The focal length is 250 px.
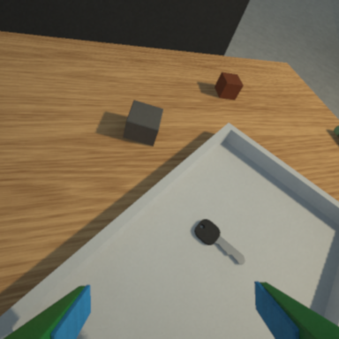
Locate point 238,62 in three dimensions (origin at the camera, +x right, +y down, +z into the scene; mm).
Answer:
(111, -171, 412)

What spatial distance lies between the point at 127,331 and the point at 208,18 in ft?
1.99

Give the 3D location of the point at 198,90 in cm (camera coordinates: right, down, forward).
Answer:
(3.7, -10.3, 33.2)

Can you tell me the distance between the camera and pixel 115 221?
17.1 cm

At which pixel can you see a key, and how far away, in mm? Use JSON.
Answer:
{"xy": [214, 238], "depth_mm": 200}

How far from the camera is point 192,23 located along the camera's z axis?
1.837 ft

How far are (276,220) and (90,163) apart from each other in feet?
0.57

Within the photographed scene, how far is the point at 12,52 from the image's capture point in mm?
277

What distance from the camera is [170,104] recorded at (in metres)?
0.30

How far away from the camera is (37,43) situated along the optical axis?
29.9 centimetres

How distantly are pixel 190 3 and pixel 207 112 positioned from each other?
34.8 cm

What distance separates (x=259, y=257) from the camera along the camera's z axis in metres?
0.20

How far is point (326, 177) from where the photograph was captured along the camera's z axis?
0.29 metres

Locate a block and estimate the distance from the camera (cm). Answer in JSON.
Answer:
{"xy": [143, 123], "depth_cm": 23.2}

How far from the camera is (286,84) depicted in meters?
0.41

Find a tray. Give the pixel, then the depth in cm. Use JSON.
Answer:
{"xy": [198, 279], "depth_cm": 18.0}

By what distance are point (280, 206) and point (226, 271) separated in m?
0.09
